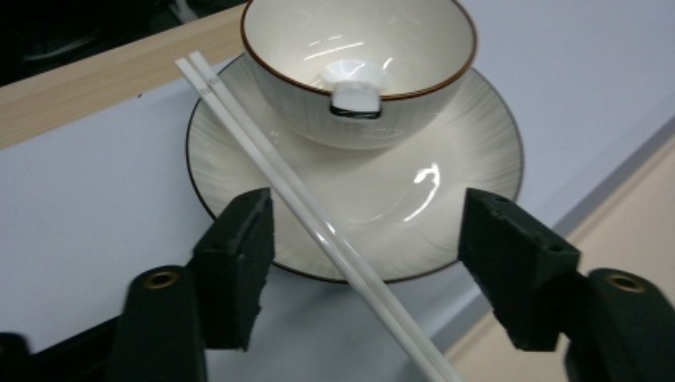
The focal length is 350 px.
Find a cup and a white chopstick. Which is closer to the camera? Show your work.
Cup: pixel (358, 61), depth ~ 20.7 cm
White chopstick: pixel (363, 280), depth ~ 15.9 cm
Comparison: 15.9 < 20.7
Answer: white chopstick
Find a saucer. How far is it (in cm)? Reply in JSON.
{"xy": [390, 190], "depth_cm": 19.8}
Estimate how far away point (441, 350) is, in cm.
15.7
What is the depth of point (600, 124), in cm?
24.4
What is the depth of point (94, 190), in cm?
20.1
